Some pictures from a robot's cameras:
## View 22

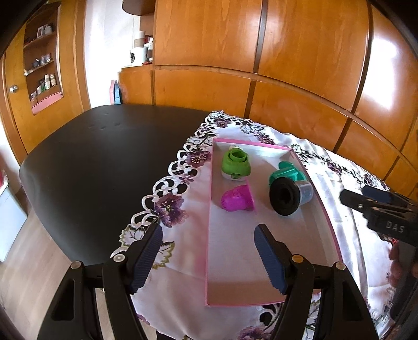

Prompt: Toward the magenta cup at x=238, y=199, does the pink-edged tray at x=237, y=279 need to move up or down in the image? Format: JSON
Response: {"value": "up"}

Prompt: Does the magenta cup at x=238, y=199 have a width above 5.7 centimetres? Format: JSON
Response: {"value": false}

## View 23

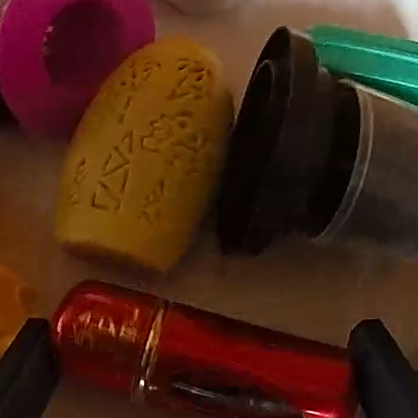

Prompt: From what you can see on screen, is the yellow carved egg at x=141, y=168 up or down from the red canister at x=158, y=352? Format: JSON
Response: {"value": "up"}

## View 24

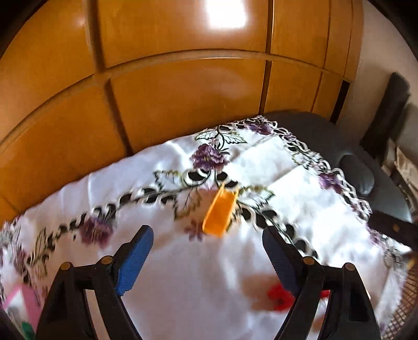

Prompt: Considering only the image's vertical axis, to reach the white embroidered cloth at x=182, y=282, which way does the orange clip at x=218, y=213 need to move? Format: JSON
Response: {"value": "down"}

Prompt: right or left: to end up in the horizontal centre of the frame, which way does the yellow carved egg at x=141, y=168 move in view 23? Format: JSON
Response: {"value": "right"}

